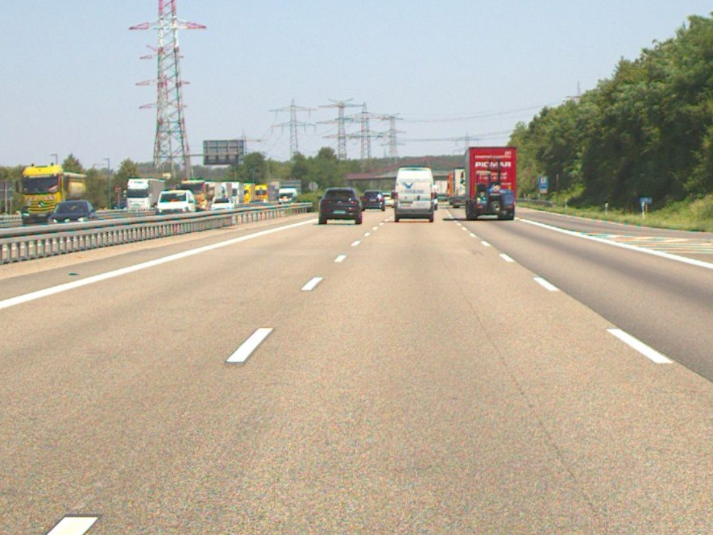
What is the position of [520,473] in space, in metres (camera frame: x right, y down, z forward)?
(0.88, 1.09, 14.73)

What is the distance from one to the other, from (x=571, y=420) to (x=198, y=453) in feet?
10.7

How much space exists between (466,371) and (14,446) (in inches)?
287

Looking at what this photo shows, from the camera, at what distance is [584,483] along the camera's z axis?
14279mm

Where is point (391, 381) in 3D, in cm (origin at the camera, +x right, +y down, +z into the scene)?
(28, 89, 2162)

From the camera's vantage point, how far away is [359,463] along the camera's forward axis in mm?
15270

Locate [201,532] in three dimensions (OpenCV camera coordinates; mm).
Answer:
(-679, 1156, 12176)

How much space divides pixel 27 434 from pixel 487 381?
5727 millimetres

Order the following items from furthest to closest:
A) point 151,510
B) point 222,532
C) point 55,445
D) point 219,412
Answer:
point 219,412, point 55,445, point 151,510, point 222,532

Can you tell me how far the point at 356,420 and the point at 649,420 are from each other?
6.31 feet

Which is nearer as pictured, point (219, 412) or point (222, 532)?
point (222, 532)

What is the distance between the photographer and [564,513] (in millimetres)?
12954

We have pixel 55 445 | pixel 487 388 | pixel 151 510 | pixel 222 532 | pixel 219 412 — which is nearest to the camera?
pixel 222 532

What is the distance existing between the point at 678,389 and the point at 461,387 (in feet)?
5.60

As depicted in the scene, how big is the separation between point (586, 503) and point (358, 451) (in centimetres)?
271

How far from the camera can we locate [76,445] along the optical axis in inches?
640

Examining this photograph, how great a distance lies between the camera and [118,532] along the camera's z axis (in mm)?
12269

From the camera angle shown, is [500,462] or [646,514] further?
[500,462]

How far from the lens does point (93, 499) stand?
13470mm

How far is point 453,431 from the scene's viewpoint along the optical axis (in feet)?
56.9

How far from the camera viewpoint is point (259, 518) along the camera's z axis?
1269 cm

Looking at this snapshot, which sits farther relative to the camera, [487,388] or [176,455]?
[487,388]

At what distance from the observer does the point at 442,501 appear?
13496mm
